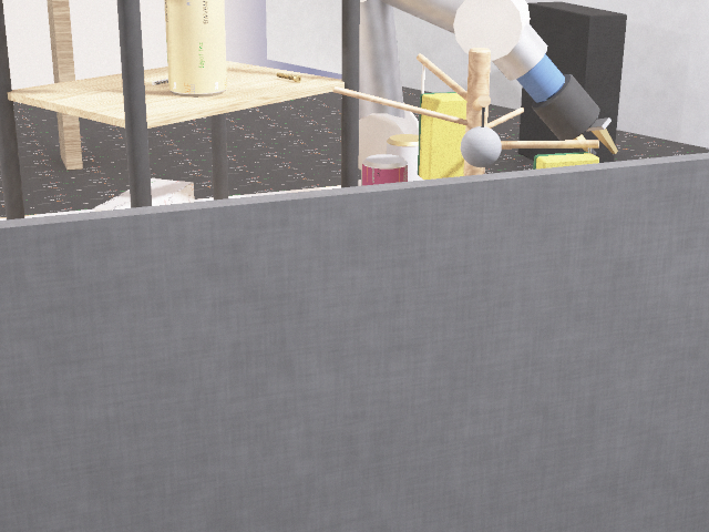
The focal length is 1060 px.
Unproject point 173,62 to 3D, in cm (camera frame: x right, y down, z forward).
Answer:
(-20.2, -22.7, 118.4)

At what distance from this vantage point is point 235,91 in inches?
48.32

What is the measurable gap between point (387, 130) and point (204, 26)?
33.6cm

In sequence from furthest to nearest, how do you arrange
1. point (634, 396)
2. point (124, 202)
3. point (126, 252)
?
1. point (124, 202)
2. point (634, 396)
3. point (126, 252)

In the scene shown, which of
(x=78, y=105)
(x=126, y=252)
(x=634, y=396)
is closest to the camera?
(x=126, y=252)

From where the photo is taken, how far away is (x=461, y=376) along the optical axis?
0.973m

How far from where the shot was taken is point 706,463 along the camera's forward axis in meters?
1.126

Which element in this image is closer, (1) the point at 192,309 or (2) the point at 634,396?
(1) the point at 192,309

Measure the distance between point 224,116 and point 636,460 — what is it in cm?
73.0

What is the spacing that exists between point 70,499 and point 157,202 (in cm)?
44.2

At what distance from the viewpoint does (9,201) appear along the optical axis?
1250mm

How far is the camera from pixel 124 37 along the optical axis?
1027 mm

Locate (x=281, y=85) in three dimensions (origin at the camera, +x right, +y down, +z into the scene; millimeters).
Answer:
(-86, -214, 1263)

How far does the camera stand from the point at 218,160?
148.6 centimetres

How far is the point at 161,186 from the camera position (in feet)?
4.223

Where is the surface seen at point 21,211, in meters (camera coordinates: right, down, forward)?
(-0.395, -0.065, 1.260)

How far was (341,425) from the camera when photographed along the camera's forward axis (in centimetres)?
94.3

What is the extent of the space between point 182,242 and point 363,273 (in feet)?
0.527

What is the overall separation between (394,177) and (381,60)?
252 mm

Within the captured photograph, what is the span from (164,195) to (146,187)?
16.9cm

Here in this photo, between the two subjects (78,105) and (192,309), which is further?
(78,105)

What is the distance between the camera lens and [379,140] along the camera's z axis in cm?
142.2
